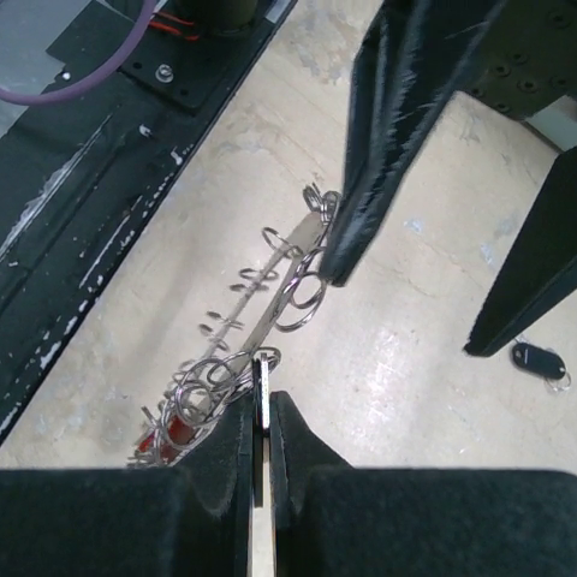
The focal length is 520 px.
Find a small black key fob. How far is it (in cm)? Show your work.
Location: (534, 360)
Opposite edges: (512, 350), (565, 372)
Span in pixels = √((565 − 512)² + (372 − 350)²) = 57 px
True span ≈ 4.8 cm
Depth = focal length × true span ÷ span in pixels = 520 × 4.8 ÷ 57 = 43.8 cm
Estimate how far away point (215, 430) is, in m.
0.11
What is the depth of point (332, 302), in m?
0.39
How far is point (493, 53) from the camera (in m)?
0.15
